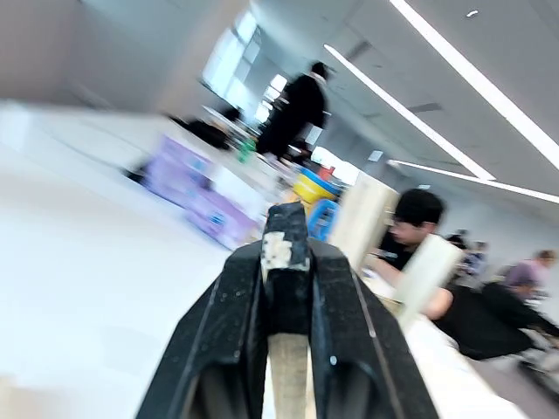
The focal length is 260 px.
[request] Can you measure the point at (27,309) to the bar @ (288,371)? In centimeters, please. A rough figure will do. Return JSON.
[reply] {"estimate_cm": 26}
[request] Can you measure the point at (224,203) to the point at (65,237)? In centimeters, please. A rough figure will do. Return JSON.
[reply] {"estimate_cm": 26}
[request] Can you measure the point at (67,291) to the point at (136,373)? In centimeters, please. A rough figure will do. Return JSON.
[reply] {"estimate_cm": 11}
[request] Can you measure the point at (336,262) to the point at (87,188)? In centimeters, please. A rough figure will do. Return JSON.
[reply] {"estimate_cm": 48}
